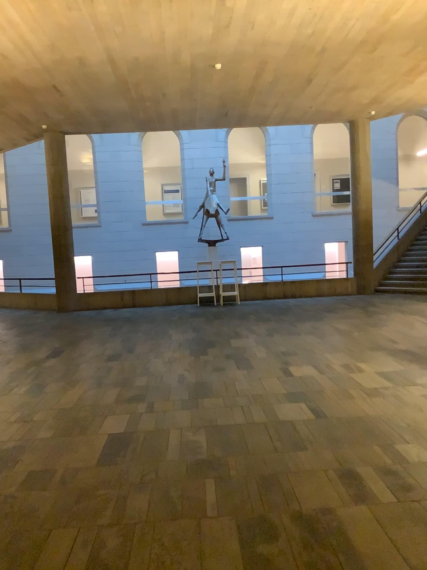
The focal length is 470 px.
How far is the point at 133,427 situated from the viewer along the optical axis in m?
4.05

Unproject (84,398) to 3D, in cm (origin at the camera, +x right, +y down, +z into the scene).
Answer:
(-132, 124, 488)

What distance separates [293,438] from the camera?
3.69 meters

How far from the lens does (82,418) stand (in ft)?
14.1

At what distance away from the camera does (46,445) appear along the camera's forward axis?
3.77 meters

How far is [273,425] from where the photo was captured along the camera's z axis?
13.0 feet

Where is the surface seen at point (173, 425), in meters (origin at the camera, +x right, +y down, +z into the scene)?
(-0.34, 1.26, 4.07)

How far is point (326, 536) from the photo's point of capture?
2459mm

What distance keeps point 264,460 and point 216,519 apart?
75cm

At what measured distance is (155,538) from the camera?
99.2 inches

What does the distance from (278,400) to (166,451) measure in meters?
1.42

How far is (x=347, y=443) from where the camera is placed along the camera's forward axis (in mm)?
3566

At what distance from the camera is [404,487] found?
115 inches

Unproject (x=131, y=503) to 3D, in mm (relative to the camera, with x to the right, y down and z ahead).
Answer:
(-494, 1360, 2867)
